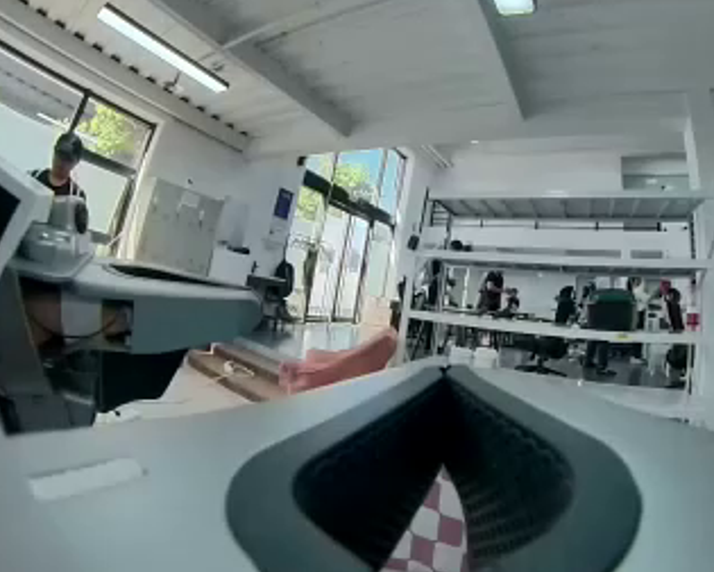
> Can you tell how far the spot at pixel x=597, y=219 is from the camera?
around 2.11 m
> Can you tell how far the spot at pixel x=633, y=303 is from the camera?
around 1.54 m
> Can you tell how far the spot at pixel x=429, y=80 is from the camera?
around 2.41 m
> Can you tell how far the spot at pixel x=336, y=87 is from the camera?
around 2.84 m
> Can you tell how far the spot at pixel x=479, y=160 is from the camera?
around 7.05 m
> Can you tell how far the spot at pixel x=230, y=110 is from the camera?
around 3.85 m
